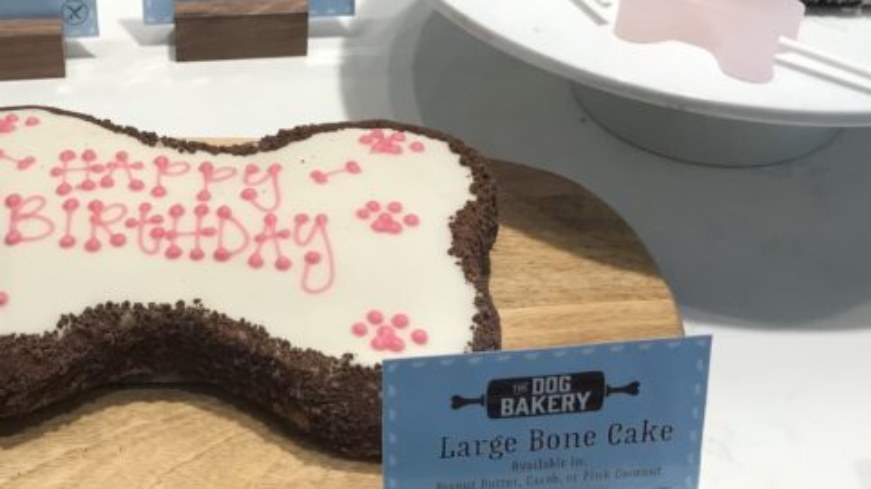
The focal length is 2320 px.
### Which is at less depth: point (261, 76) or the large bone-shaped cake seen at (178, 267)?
the large bone-shaped cake seen at (178, 267)

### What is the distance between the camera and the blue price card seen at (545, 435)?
about 83.5 centimetres

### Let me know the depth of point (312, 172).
about 96.9 centimetres

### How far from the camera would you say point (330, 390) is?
about 88.8 centimetres

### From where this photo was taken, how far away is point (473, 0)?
about 95.2 centimetres

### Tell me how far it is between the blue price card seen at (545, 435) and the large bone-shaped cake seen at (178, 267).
about 17.2 centimetres

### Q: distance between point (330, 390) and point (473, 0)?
about 18.0 centimetres

